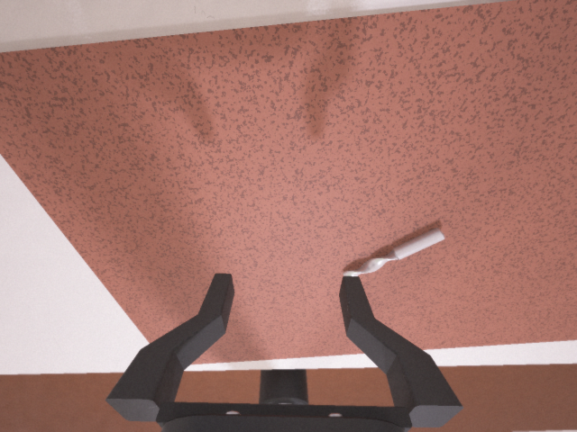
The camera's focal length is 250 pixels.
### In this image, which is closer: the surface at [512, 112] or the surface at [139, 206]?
The surface at [512, 112]

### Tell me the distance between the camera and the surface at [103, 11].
Roughly 14 centimetres

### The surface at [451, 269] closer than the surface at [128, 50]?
No

